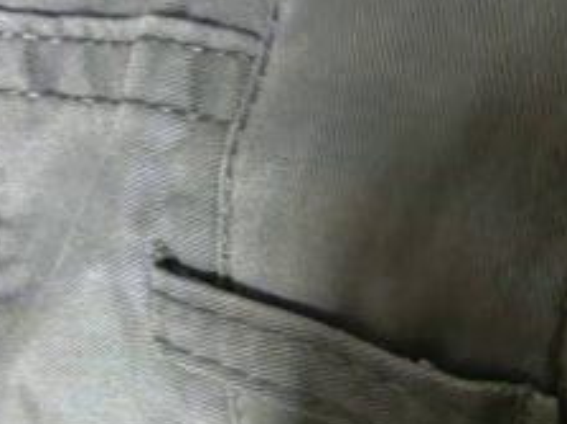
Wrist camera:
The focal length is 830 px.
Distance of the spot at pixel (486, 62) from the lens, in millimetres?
79
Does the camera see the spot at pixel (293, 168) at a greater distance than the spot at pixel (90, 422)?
no
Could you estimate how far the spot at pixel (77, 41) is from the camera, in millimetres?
109
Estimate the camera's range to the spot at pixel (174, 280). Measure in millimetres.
105
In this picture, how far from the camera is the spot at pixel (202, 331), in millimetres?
104
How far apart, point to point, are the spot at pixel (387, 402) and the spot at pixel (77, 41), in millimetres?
58
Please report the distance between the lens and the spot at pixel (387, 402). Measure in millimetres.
90
